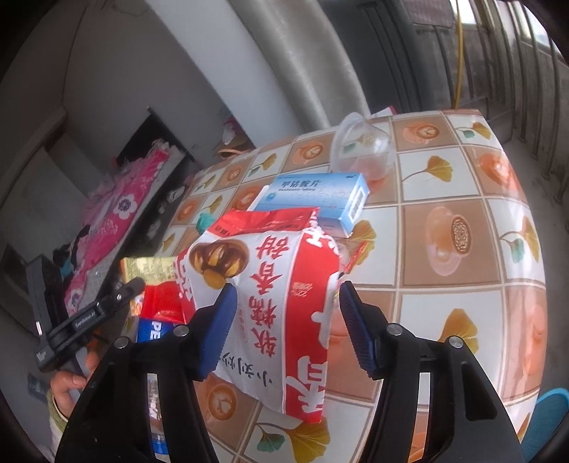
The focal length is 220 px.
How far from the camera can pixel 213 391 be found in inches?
7.39

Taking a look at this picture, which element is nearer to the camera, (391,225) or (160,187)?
(391,225)

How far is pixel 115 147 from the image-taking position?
86.45 inches

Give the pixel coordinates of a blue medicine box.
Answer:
(316,196)

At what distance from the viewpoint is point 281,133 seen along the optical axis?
87.8 cm

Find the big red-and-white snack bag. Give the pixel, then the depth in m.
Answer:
(270, 302), 0.150 m

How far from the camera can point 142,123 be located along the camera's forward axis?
175.2cm

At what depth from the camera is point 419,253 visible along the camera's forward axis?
181 millimetres

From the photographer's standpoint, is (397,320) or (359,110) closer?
(397,320)

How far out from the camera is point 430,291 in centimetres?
15.6

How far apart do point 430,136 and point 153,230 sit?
227.2 centimetres

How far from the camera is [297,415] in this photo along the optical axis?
130mm

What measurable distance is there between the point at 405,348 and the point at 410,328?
0.359 ft

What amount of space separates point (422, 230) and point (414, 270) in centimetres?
4.6

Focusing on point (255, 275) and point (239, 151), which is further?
point (239, 151)

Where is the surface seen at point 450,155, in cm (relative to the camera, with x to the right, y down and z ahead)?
(21.5, -10.4, 22.1)

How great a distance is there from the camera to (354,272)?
207 millimetres

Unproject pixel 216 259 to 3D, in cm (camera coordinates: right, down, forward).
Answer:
(-6.4, 2.3, 18.4)

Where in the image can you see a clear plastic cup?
(366, 150)

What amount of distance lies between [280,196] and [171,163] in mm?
2088
